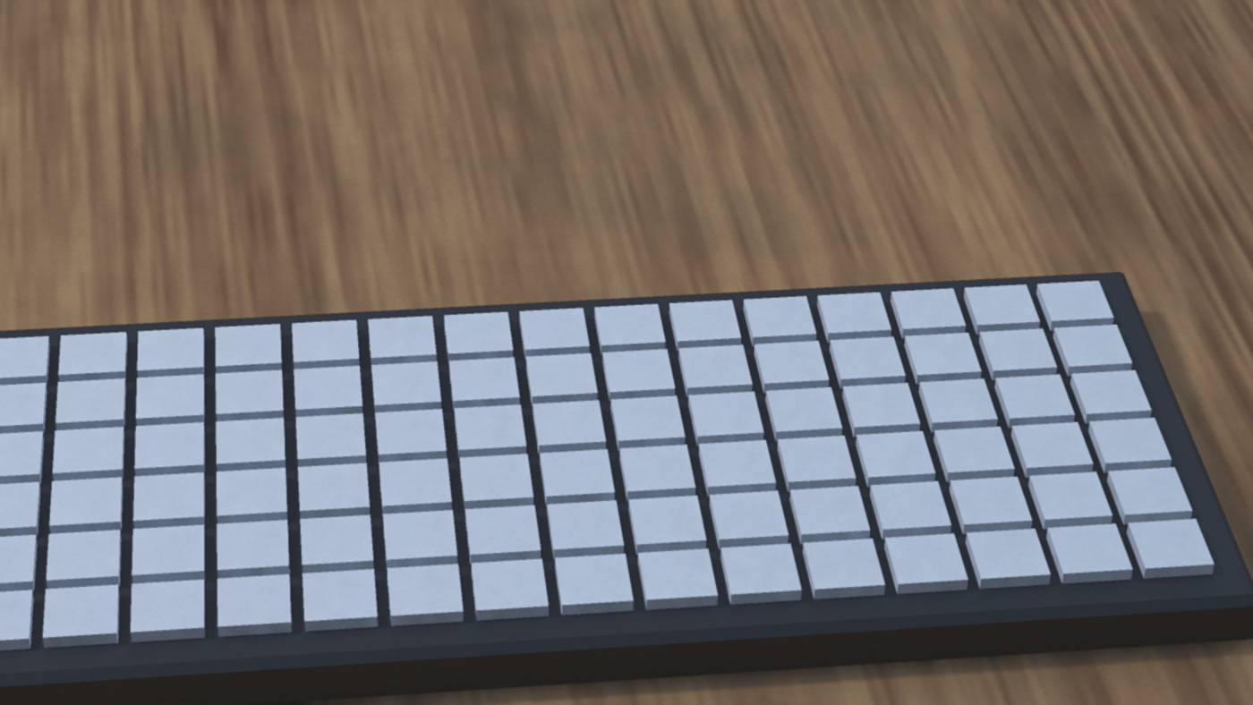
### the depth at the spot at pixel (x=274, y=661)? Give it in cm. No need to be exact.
66

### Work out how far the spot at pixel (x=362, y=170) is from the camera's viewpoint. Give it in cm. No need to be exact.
84

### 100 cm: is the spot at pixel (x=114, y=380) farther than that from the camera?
No

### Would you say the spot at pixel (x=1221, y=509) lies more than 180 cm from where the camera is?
No

